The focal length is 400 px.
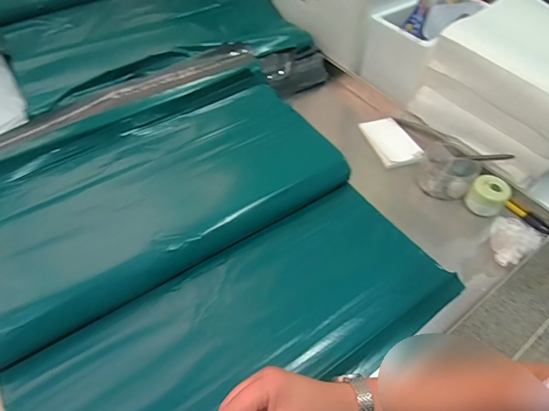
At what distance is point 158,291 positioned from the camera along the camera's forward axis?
1.921 ft

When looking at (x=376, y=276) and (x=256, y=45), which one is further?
(x=256, y=45)

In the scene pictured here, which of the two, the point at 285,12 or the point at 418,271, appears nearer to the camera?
the point at 418,271

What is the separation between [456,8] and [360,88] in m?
0.253

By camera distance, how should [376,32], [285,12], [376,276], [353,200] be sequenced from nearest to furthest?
[376,276], [353,200], [376,32], [285,12]

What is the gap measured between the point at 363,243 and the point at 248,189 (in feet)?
0.728

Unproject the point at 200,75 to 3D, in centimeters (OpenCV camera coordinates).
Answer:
(-15.2, -26.8, 81.4)

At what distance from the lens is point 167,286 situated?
23.18 inches

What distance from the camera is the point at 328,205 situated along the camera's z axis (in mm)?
695

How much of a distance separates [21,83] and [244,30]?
51.7cm

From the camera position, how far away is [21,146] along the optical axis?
704mm

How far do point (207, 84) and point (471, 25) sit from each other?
1.620ft

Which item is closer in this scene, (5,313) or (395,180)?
(5,313)

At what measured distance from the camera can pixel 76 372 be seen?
1.733 ft

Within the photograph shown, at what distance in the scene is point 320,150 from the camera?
28.80 inches

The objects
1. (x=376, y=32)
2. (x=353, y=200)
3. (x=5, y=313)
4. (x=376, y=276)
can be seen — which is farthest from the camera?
(x=376, y=32)

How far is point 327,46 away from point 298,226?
521mm

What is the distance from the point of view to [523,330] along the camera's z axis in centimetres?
146.1

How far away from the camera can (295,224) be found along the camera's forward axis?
2.236 feet

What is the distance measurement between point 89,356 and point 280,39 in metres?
0.726

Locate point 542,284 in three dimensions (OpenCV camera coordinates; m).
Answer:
(1.077, 0.317, 1.590)

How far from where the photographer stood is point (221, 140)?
74.8 centimetres

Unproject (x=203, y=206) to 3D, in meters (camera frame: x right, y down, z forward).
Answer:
(-0.123, 0.001, 0.685)
